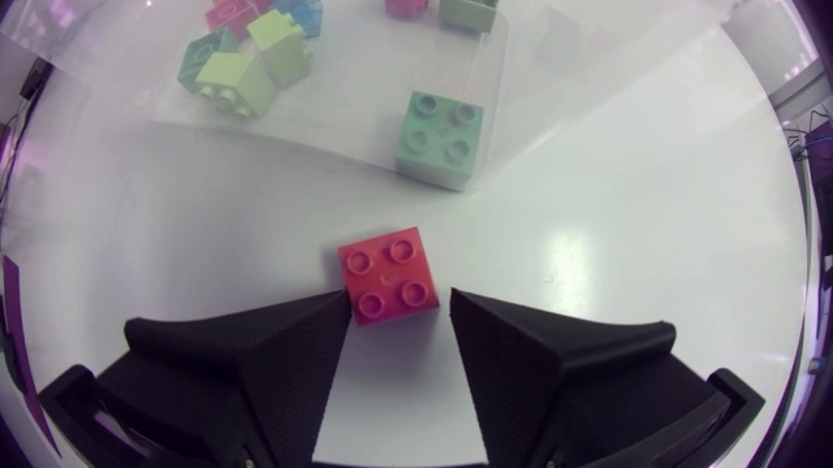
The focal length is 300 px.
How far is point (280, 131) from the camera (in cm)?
13.9
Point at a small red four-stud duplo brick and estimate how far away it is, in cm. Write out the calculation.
Pixel: (388, 272)
Opposite edges: (346, 288), (427, 266)
Size in the image = √((427 − 346)² + (288 − 266)²) = 84 px
Real size ≈ 3.3 cm
Depth = focal length × real size / size in the image = 300 × 3.3 / 84 = 11.8 cm
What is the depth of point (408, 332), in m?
0.120
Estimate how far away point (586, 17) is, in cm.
15.9
